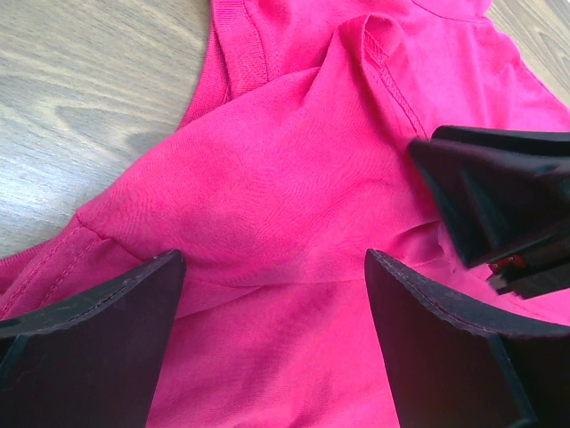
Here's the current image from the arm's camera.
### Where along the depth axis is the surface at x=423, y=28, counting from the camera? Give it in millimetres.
Looks like 243 mm.

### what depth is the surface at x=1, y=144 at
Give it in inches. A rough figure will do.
5 in, roughly.

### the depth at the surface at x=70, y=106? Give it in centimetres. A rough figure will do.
That's 14 cm.

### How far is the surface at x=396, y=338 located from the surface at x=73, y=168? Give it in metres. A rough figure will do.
My estimate is 0.14 m.

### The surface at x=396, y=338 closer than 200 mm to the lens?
yep

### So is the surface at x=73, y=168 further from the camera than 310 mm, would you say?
nope

